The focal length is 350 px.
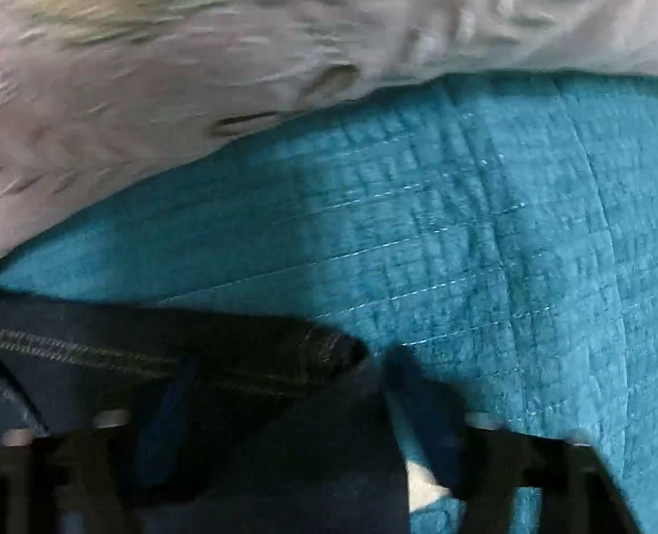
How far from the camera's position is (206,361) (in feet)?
0.34

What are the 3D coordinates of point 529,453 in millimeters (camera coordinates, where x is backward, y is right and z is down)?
(-64, 49, 44)

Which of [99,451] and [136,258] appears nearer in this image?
[99,451]

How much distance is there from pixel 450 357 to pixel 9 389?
0.18m

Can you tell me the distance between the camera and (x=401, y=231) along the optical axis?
0.11m

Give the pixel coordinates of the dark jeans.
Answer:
[69,364]

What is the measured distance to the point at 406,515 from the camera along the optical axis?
9.6cm

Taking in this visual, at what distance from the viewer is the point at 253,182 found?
0.362 ft

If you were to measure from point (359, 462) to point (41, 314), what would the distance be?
135 mm

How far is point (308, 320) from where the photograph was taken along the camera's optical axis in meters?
0.11

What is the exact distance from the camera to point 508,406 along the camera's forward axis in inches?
3.99

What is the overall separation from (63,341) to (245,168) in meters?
0.10

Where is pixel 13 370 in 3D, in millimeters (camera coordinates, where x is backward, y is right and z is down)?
(-101, -137, 47)

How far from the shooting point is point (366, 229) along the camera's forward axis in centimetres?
10.8

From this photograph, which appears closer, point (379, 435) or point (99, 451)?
point (99, 451)

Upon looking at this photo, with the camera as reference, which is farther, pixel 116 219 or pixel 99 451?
pixel 116 219

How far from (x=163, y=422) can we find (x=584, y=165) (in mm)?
165

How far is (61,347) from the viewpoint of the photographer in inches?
4.18
